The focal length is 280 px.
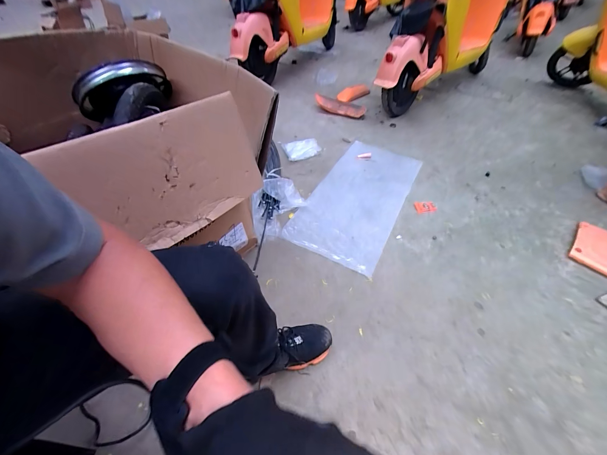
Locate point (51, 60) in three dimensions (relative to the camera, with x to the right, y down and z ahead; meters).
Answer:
(-0.894, -0.595, 0.991)

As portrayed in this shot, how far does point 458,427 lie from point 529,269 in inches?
24.92

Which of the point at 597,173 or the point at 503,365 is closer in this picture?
the point at 503,365

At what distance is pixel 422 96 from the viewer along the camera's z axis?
1.937 m

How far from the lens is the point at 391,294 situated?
869 millimetres

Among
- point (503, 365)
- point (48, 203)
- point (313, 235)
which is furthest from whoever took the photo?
point (313, 235)

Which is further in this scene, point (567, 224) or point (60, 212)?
point (567, 224)

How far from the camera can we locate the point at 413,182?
127.9 centimetres

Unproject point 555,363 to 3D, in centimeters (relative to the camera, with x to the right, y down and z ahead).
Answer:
(67.4, 36.3, 74.6)

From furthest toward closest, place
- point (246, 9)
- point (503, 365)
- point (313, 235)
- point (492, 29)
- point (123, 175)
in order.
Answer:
point (492, 29) > point (246, 9) > point (313, 235) > point (503, 365) > point (123, 175)

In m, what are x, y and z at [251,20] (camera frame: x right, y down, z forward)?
(-0.308, -1.239, 1.669)

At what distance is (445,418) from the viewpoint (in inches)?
25.66

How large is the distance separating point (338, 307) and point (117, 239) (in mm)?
664

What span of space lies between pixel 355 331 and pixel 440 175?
0.910 m

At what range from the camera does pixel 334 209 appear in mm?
1088

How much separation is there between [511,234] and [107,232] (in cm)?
130.9

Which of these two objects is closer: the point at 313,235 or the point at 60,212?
the point at 60,212

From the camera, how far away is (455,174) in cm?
133.8

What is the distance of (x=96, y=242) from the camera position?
24.7cm

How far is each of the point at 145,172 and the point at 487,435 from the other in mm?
928

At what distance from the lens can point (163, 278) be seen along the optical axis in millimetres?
262

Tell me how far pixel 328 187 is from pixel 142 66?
2.656 ft

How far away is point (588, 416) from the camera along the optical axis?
25.83 inches
